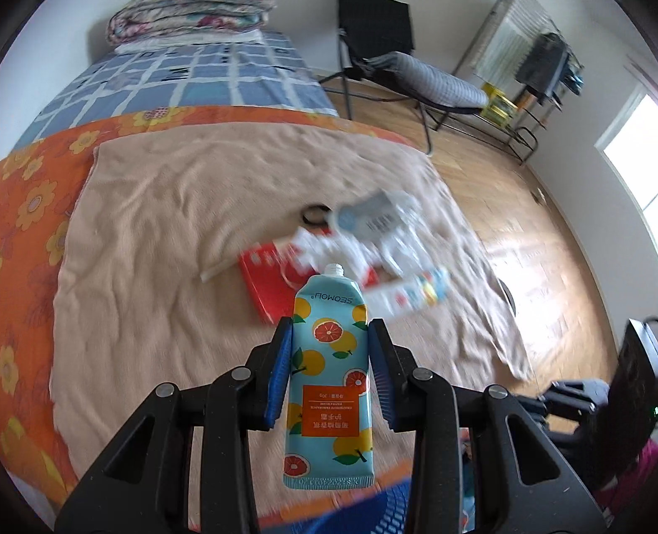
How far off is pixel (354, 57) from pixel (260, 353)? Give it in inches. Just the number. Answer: 47.2
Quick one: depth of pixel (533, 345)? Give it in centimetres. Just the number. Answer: 82.3
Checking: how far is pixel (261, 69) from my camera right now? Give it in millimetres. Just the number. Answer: 602
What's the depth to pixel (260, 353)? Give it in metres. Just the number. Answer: 0.089
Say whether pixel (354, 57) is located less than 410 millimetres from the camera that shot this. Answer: nope
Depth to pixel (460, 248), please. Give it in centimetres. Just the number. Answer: 40.7
